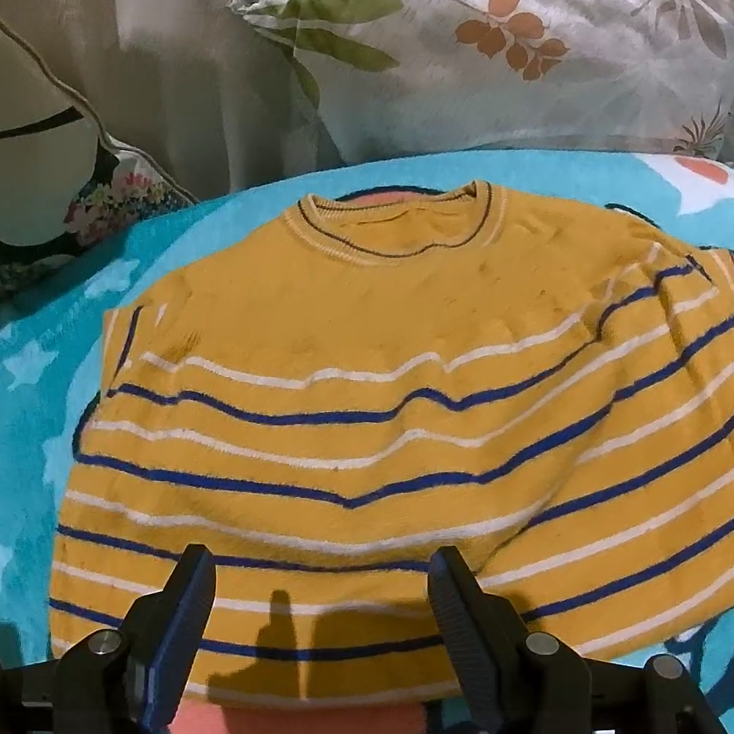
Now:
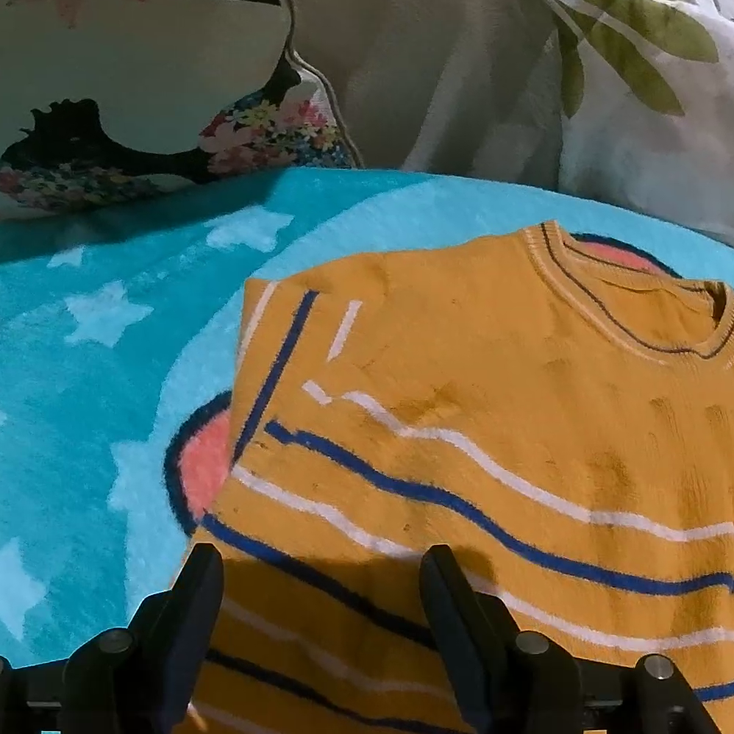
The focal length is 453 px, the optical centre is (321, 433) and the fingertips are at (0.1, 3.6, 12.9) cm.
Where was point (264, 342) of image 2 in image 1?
[113, 350]
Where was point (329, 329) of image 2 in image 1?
[147, 328]
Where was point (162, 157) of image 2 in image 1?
[44, 245]
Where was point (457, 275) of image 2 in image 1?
[233, 262]
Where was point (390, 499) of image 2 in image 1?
[166, 409]
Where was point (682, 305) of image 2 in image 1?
[436, 214]
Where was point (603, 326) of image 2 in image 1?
[347, 256]
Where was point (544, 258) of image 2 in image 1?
[300, 225]
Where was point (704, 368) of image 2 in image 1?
[450, 254]
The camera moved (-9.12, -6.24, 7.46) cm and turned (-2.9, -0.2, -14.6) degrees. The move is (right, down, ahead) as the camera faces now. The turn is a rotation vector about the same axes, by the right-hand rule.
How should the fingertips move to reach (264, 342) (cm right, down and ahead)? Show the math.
In image 1: (113, 350)
Lens distortion: too large to triangulate
Depth ≈ 19.5 cm
Right of the camera = (x - centre x) * depth / focal length = (264 - 321) * 19.5 / 453 = -2.5 cm
Down from the camera = (y - centre y) * depth / focal length = (342 - 433) * 19.5 / 453 = -3.9 cm
From the fingertips = (right, down, depth) - fingertips = (-2.5, -3.9, 19.5) - (0.1, 3.6, 12.9) = (-2.6, -7.5, 6.6) cm
Between the fingers? no
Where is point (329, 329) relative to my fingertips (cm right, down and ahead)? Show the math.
In image 1: (147, 328)
Lens distortion: too large to triangulate
Depth ≈ 19.2 cm
Right of the camera = (x - centre x) * depth / focal length = (329 - 321) * 19.2 / 453 = 0.3 cm
Down from the camera = (y - centre y) * depth / focal length = (329 - 433) * 19.2 / 453 = -4.4 cm
From the fingertips = (right, down, depth) - fingertips = (0.3, -4.4, 19.2) - (0.1, 3.6, 12.9) = (0.2, -8.0, 6.3) cm
Between the fingers? no
